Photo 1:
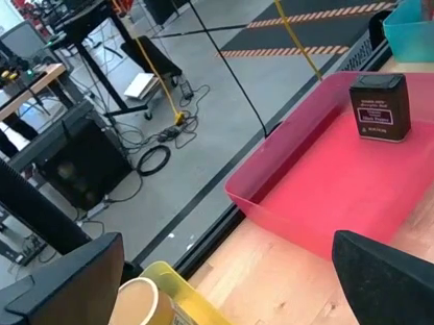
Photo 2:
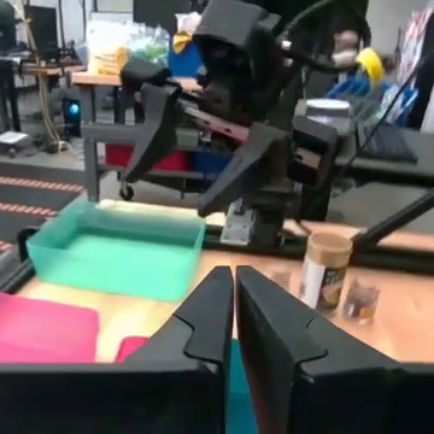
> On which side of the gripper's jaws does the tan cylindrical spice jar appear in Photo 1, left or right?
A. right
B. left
B
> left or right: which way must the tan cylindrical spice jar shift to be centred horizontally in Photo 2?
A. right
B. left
B
